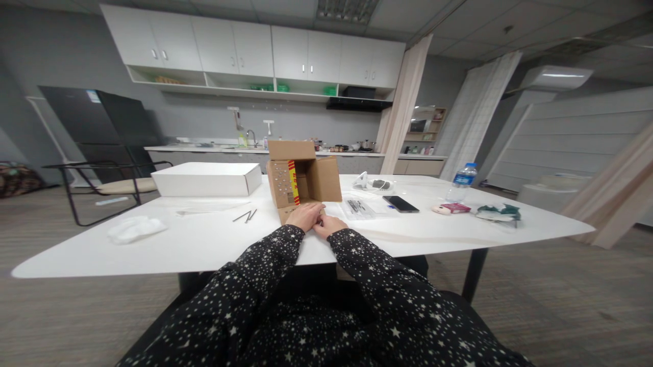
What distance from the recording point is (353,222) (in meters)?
0.509

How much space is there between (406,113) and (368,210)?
7.150 feet

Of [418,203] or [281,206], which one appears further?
[418,203]

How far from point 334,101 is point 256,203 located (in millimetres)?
2233

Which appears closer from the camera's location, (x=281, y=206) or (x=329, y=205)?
(x=281, y=206)

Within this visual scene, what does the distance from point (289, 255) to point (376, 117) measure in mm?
3046

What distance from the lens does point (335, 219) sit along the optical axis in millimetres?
434

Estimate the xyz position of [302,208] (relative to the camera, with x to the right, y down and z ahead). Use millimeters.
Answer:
(-65, 84, 448)

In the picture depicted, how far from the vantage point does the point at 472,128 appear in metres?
2.387

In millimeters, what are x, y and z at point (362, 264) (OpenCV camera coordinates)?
(70, 201, 306)

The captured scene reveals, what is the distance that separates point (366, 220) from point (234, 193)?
22.15 inches

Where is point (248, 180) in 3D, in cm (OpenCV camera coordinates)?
(-34.0, -3.1, 70.1)

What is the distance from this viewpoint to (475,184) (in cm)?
397.4

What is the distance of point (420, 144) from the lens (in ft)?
10.681

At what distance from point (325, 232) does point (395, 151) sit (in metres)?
2.306

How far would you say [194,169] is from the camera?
0.696 m

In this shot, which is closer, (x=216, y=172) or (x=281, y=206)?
(x=281, y=206)

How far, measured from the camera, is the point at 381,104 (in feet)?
7.525

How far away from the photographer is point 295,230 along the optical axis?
1.299ft

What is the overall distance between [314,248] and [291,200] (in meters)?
0.215

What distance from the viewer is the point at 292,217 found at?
431 mm
